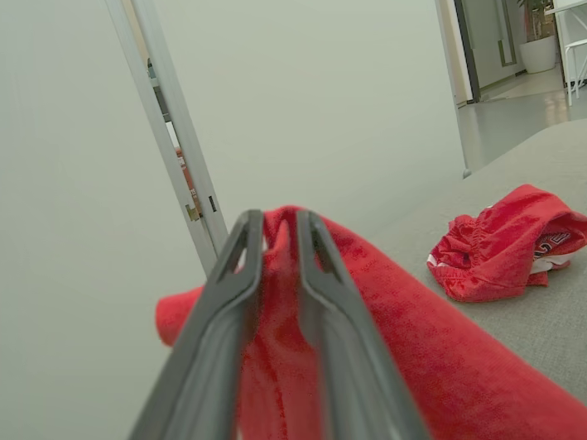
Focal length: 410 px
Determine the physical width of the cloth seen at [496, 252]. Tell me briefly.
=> About 0.097 metres across.
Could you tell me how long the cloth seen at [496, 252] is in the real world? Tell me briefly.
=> I'd say 0.168 metres.
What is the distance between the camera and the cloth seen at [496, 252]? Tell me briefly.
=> I'd estimate 0.459 metres.
